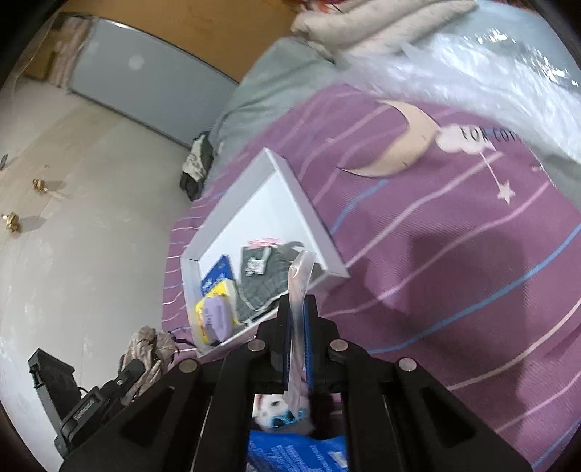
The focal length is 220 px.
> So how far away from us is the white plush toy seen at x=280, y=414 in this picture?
Its depth is about 5.1 in.
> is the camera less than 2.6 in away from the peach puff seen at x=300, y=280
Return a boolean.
false
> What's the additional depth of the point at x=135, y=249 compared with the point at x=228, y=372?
20.3 in farther.
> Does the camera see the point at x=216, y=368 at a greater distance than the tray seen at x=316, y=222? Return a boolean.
false
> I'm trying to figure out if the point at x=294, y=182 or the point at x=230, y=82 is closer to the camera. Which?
The point at x=294, y=182 is closest.
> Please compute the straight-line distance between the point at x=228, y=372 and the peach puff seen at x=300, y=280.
Just about 2.6 in.
